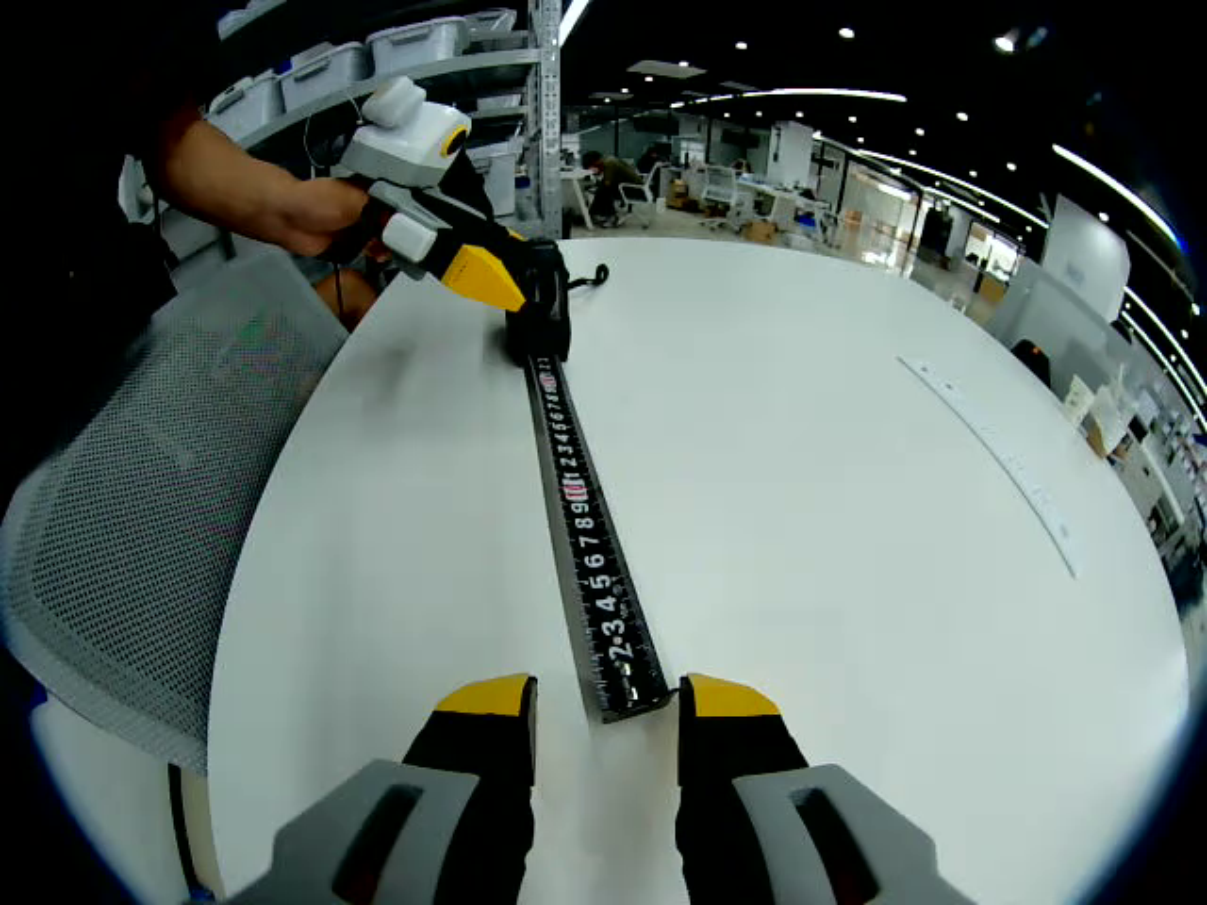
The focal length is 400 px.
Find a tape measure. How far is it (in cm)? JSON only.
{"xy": [617, 658], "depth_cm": 12.4}
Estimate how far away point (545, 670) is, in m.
0.134
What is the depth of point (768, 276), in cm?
47.3
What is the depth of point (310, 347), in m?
0.302
